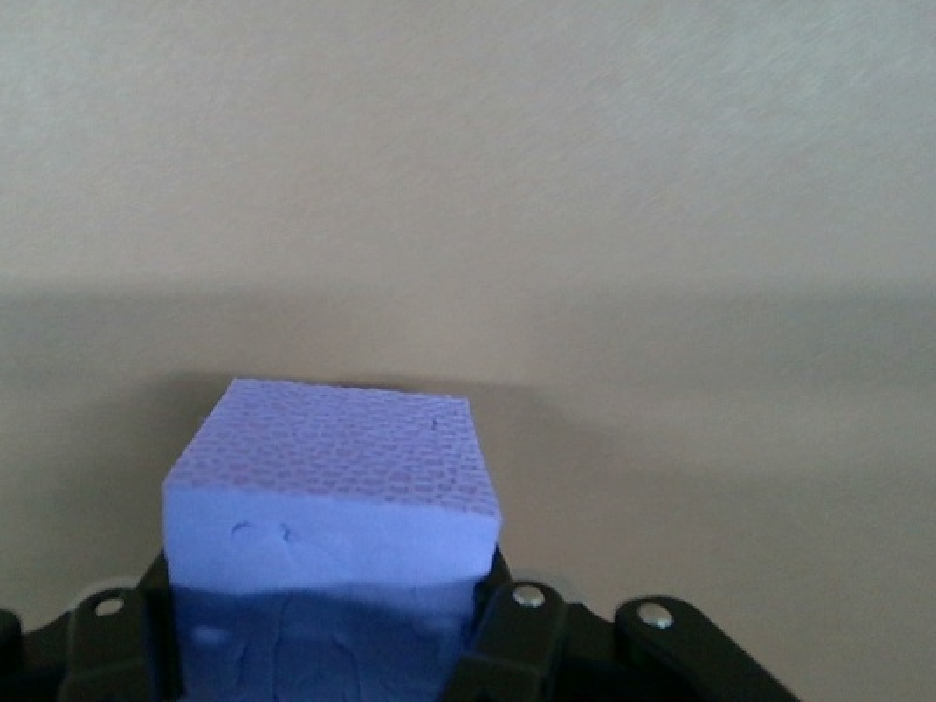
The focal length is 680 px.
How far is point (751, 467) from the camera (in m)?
0.214
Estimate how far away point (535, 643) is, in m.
0.100
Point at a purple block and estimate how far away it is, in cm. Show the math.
Position in the image: (332, 517)
Edge pixels: (165, 541), (496, 541)
Span in pixels = 496 - 165 = 331 px
Actual span ~ 5.8 cm
Depth = focal length * actual span / span in pixels = 680 * 5.8 / 331 = 11.9 cm
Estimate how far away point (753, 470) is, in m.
0.214
